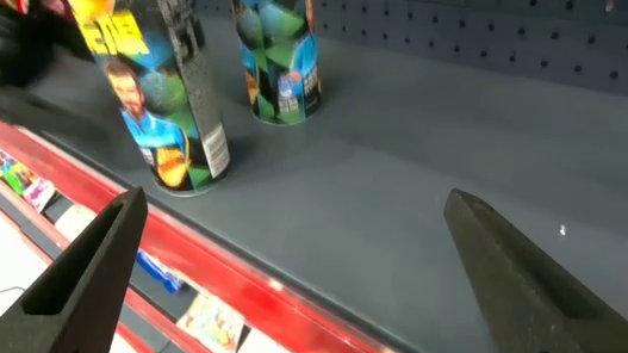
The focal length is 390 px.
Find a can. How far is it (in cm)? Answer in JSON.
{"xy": [142, 33], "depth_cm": 20.5}
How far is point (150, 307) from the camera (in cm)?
72.9
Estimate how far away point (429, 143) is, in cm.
30.5
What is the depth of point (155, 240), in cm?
30.6
